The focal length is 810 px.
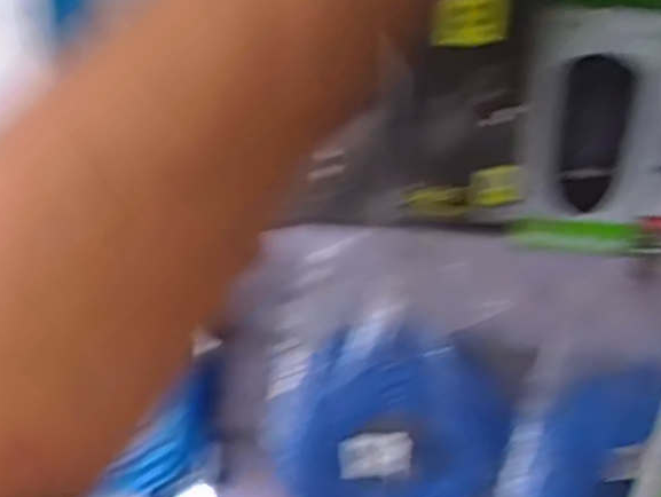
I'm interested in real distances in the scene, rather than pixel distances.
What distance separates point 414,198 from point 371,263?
0.272 ft

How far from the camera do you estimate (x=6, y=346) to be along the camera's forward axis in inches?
7.56

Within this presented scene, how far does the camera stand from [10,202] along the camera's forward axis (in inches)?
7.27

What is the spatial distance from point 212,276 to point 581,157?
363 millimetres

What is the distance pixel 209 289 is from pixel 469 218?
0.328 metres

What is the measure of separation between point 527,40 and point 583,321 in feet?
0.677

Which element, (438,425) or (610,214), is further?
(438,425)

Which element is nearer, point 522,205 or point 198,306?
point 198,306

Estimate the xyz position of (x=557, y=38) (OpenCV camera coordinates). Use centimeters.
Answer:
(13.2, -12.2, 46.5)

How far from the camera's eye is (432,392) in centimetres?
58.7

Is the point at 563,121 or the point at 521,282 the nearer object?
the point at 563,121

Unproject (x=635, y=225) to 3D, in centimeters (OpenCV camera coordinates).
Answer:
(19.8, -1.5, 51.7)

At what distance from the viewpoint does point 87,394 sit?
19.7 centimetres

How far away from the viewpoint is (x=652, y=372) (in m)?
0.557

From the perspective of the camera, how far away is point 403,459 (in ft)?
1.927

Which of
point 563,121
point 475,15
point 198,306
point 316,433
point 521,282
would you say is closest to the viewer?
point 198,306

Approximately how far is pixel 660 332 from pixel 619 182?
117 mm

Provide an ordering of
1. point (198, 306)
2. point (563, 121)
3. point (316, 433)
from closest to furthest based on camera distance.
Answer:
1. point (198, 306)
2. point (563, 121)
3. point (316, 433)

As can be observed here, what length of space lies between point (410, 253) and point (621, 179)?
0.148 meters

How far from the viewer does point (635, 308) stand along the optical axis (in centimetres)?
54.6

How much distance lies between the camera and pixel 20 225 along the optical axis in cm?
18.6

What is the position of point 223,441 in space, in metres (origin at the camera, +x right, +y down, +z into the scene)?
(-0.087, 0.158, 0.670)

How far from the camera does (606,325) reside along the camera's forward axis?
55.6cm
